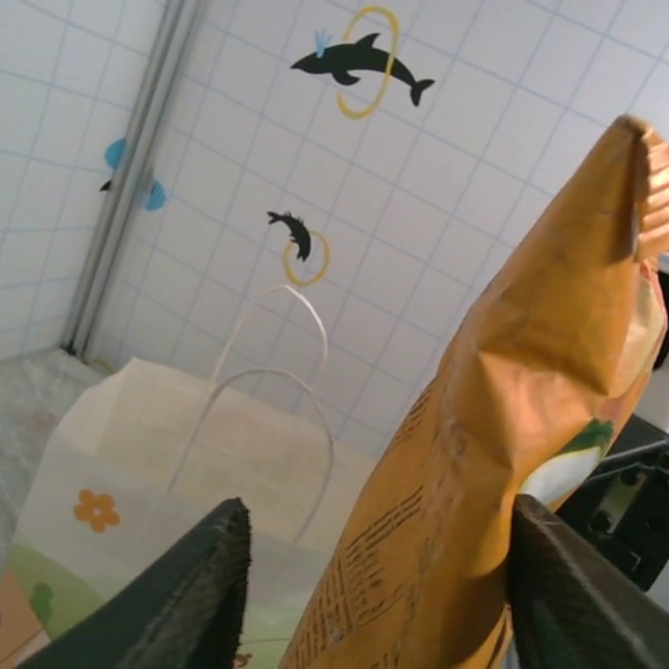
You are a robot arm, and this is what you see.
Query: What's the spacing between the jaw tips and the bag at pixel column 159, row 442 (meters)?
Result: 0.389
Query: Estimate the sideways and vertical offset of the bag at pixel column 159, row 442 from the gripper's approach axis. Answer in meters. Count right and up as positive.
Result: -0.173, -0.206
